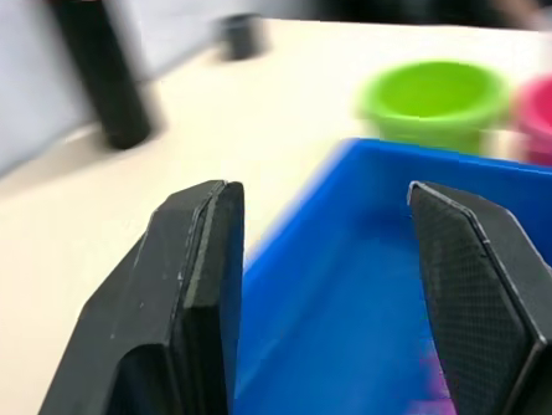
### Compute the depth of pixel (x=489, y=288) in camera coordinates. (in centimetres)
I'd estimate 6.3 cm.

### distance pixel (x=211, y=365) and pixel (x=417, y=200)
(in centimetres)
My estimate is 5.3 cm.

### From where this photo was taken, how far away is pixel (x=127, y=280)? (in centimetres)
Estimated at 6.3 cm.

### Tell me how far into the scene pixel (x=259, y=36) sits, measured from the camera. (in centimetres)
79.4 cm from the camera.

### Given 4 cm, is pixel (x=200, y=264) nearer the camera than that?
No.

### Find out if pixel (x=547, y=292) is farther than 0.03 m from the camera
Yes.

